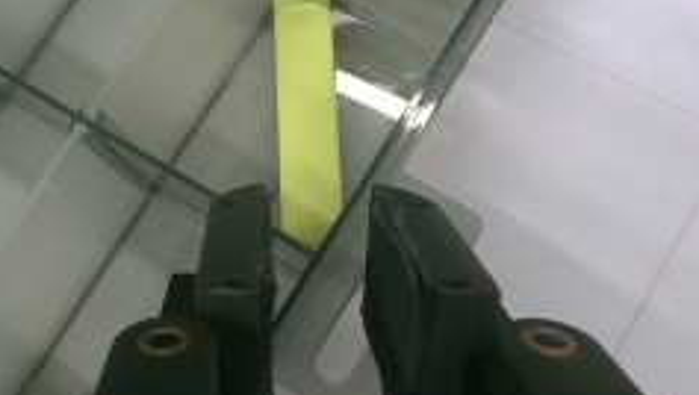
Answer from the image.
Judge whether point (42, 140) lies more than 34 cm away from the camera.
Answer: No
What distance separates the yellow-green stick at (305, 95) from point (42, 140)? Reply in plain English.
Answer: Roughly 6.8 cm.
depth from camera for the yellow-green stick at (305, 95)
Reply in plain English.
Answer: Looks like 14.1 cm.
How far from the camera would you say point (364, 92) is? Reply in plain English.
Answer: Depth: 15.4 cm.
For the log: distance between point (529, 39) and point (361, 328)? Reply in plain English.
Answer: About 7.8 cm, straight-line.
